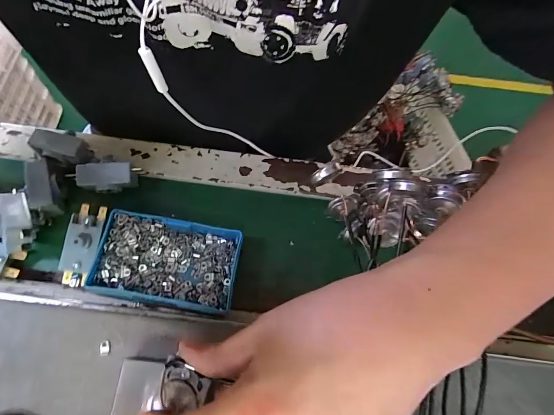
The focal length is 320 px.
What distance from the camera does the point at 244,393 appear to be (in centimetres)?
13.0

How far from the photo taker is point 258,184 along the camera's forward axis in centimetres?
31.8

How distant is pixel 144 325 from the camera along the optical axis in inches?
9.17

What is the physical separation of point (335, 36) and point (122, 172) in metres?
0.202

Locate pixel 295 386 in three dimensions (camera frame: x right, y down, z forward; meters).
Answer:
(0.007, 0.070, 0.128)

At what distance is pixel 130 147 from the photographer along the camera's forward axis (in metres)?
0.316

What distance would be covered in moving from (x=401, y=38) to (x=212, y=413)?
0.261m

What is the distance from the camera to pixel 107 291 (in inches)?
9.67

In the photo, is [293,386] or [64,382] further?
[64,382]

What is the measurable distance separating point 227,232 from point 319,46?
0.534 feet

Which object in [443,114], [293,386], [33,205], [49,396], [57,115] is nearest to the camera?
[293,386]

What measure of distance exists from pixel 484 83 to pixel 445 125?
0.125 meters

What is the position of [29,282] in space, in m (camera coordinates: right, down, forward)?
(-0.209, 0.064, 0.254)

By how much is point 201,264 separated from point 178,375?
111mm

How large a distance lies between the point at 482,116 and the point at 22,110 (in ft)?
4.540

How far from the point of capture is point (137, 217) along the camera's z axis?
269 millimetres

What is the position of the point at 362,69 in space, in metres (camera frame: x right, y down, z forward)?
(0.070, -0.115, 0.278)

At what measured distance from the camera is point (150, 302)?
0.251 m

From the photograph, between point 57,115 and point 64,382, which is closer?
point 64,382

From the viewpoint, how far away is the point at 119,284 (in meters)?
0.252

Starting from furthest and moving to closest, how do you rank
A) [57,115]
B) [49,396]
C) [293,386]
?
[57,115] > [49,396] > [293,386]

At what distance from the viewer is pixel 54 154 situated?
278 millimetres

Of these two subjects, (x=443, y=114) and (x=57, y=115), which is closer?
(x=443, y=114)
